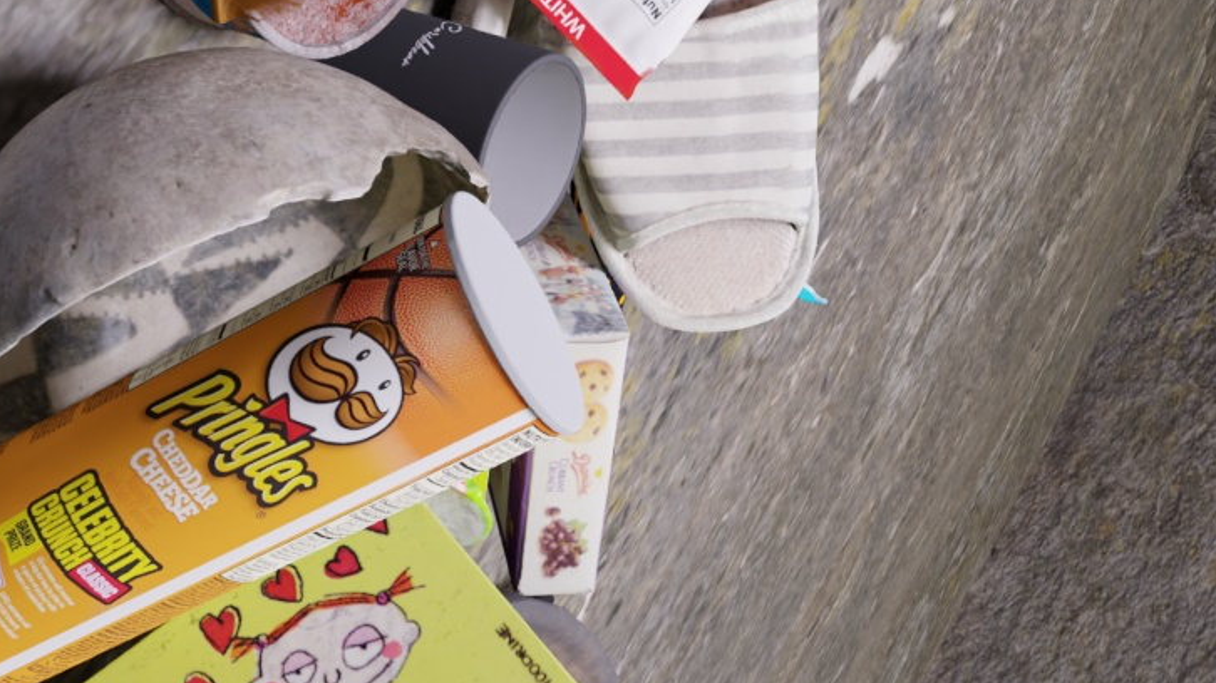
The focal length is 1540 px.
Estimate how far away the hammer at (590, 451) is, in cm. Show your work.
Edge pixels: (569, 200), (561, 596)
True span across the view ≈ 21.9 cm
Span in the image = √((569 - 561)² + (596 - 200)²) = 396 px
Distance from the camera = focal length · true span / span in the image = 1540 · 21.9 / 396 = 85.2 cm
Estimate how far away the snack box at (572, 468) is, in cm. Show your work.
Edge pixels: (570, 198), (519, 593)
True span across the view ≈ 18.8 cm
Span in the image = √((570 - 519)² + (593 - 198)²) = 398 px
Distance from the camera = focal length · true span / span in the image = 1540 · 18.8 / 398 = 72.7 cm
